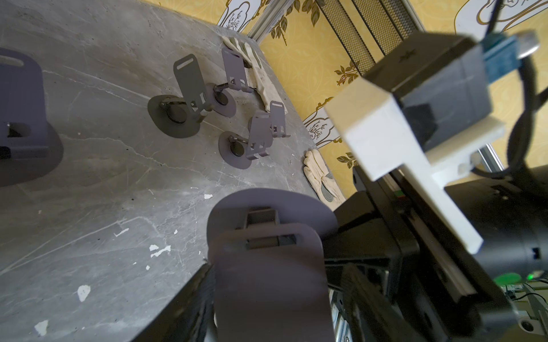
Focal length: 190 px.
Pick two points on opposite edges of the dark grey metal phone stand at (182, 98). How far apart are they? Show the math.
True size ≈ 20.7 cm
Edge pixels: (149, 114), (244, 69)
Size in pixels = sqrt((244 - 149)^2 + (114 - 69)^2) = 105 px
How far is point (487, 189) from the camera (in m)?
0.114
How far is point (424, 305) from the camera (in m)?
0.097
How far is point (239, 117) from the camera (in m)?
0.465
